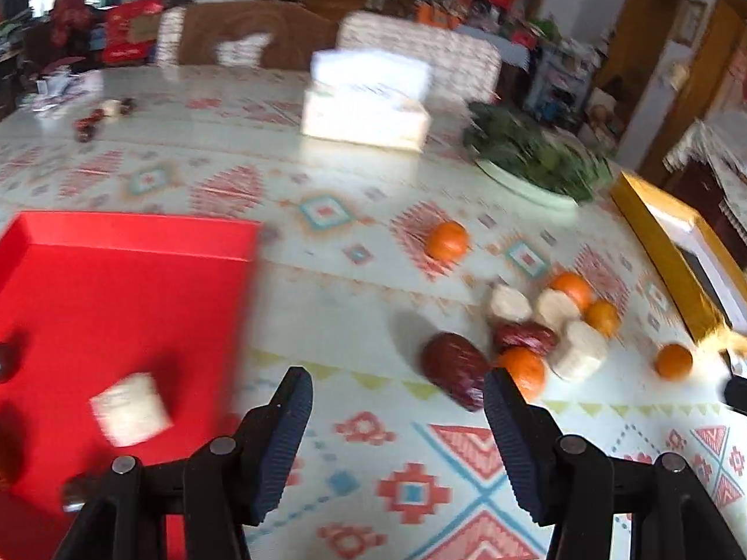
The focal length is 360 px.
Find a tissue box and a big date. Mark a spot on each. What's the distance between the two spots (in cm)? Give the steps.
Tissue box: at (367, 102), depth ~ 36.0 cm
Big date: at (454, 368), depth ~ 18.3 cm
Gap in the image plane ~ 24.9 cm
Depth gap = 36.0 - 18.3 = 17.7 cm
Total distance = sqrt(gap in the image plane**2 + depth gap**2) = sqrt(24.9**2 + 17.7**2) = 30.5 cm
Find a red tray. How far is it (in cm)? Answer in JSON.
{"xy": [108, 260], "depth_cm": 19.9}
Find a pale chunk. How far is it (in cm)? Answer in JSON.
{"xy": [131, 409], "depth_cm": 12.2}
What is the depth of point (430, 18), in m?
1.998
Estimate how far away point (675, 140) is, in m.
1.918
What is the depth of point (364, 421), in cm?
18.0
